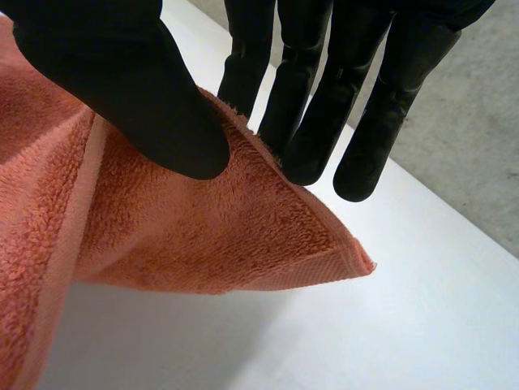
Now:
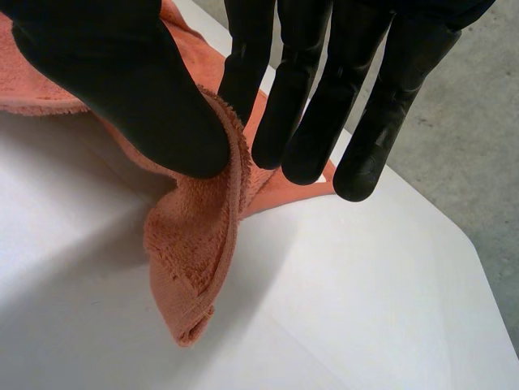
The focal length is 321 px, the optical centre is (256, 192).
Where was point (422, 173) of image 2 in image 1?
[515, 232]
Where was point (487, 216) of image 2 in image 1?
out of view
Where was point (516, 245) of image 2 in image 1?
out of view
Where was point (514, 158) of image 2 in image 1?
out of view
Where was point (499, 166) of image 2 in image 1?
out of view
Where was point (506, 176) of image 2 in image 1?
out of view
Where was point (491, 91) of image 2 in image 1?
out of view
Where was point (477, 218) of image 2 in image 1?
out of view
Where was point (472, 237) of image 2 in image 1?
out of view
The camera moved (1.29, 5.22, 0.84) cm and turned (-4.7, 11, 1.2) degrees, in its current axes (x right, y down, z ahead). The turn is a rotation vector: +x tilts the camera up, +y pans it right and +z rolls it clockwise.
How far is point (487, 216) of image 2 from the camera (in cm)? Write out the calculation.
Match in image 1: out of view, so can't triangulate
Depth by eye ≈ 63.0 cm
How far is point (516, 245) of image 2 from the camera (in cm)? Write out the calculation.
Match in image 1: out of view, so can't triangulate
Depth by eye ≈ 62.7 cm
